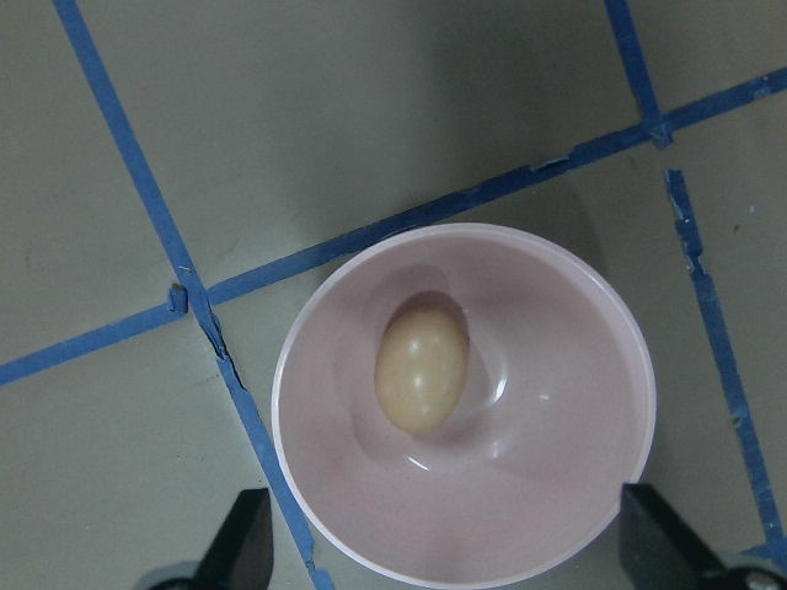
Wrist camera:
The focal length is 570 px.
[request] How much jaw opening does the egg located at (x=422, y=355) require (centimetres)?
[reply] I'd put it at 4.2 centimetres.
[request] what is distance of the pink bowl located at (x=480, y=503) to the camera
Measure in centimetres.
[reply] 26.2 centimetres or so.
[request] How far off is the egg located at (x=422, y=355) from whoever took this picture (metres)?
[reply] The egg located at (x=422, y=355) sits about 0.255 metres away.
